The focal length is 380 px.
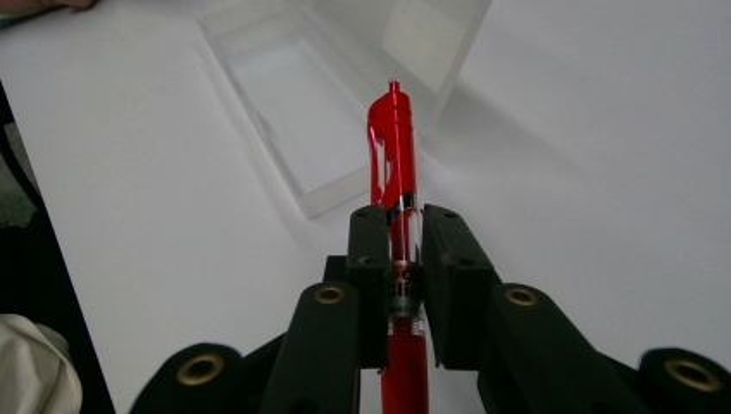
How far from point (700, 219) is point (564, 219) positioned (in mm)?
60

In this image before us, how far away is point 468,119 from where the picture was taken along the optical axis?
0.738 ft

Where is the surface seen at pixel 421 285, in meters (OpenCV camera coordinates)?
(0.015, 0.020, 0.095)

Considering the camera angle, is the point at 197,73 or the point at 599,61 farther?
the point at 197,73

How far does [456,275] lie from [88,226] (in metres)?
0.218

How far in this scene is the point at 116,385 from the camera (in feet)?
0.513

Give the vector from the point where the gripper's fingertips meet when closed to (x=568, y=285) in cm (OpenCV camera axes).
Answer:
(8.0, 2.5, 5.0)

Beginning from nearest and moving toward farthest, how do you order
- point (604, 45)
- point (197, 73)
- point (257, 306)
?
point (257, 306)
point (604, 45)
point (197, 73)

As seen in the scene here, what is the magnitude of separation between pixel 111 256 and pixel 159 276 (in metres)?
0.034

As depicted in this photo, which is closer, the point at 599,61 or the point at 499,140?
the point at 499,140

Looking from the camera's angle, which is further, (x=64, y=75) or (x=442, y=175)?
(x=64, y=75)

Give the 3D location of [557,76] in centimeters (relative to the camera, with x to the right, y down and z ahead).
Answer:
(12.4, -8.4, 23.9)

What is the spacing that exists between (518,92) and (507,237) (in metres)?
0.107

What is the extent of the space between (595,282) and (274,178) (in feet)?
0.550

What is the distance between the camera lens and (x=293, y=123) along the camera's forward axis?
0.782 feet

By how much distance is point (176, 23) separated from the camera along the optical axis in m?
0.329

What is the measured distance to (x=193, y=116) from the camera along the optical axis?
0.253 meters

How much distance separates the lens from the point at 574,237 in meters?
0.175

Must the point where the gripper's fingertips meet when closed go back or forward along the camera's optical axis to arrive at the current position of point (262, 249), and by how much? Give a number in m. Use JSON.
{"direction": "forward", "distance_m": 0.075}

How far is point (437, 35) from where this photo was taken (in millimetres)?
175

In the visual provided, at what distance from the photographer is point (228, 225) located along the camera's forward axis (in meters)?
0.198

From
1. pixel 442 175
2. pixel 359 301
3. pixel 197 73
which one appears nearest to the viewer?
pixel 359 301

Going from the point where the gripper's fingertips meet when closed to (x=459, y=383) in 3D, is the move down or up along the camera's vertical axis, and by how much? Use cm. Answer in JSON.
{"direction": "down", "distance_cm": 6.0}

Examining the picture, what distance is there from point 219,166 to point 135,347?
0.106 meters

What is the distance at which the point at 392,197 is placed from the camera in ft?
0.366

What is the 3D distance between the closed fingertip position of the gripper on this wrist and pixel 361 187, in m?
0.087

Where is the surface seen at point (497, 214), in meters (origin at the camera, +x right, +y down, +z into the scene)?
(0.066, 0.003, 0.185)
